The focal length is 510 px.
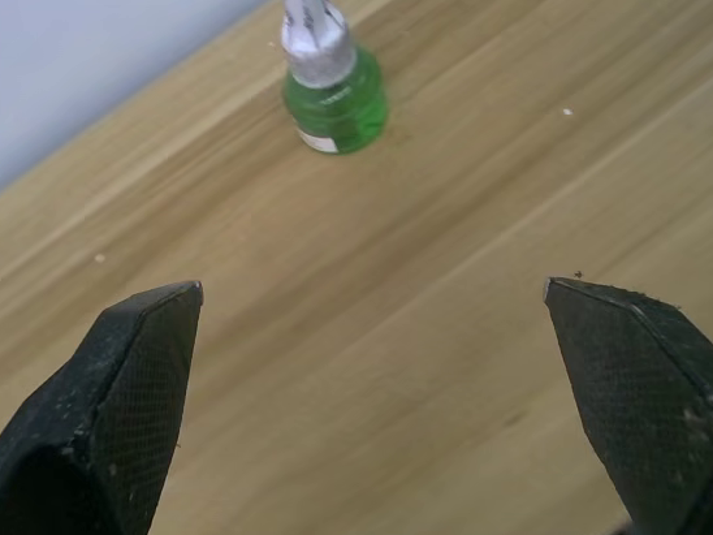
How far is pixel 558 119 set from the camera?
0.230 meters

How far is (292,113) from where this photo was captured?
0.797 ft

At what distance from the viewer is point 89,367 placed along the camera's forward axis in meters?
0.066

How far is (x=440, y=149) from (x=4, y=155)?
0.238 metres

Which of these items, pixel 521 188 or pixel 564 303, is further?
pixel 521 188

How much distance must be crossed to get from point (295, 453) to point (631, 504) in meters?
0.143

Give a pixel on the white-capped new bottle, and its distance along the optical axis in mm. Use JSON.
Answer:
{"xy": [332, 77], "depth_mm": 213}

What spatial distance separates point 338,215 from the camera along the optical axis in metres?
0.237

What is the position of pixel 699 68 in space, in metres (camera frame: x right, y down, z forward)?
(0.145, -0.085, 0.224)

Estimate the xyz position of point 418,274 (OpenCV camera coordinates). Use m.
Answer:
(0.025, 0.002, 0.217)

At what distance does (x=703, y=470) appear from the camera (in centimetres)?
6.4

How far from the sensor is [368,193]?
238 mm

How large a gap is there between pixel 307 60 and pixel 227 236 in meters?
0.090

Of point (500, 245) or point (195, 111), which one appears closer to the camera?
point (500, 245)

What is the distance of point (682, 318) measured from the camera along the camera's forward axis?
0.077 meters

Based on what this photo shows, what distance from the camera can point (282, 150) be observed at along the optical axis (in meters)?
0.259

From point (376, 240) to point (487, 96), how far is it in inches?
3.41

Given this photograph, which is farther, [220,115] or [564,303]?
[220,115]
